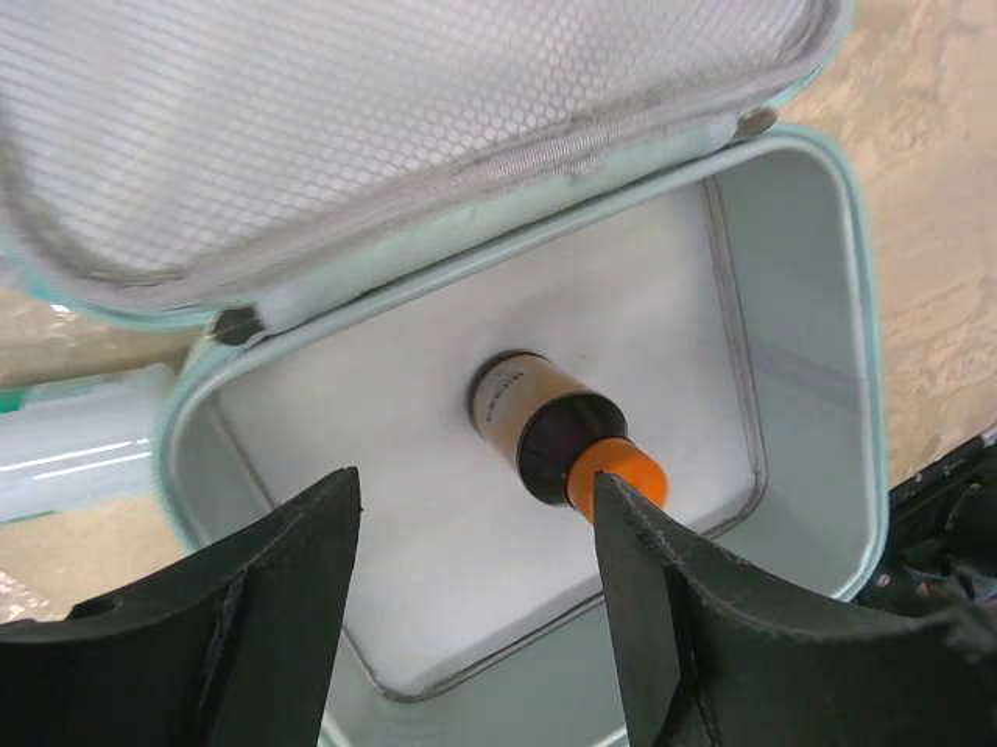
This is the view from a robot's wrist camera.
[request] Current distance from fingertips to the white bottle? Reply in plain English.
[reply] Straight-line range from the fingertips to the white bottle: 0.14 meters.
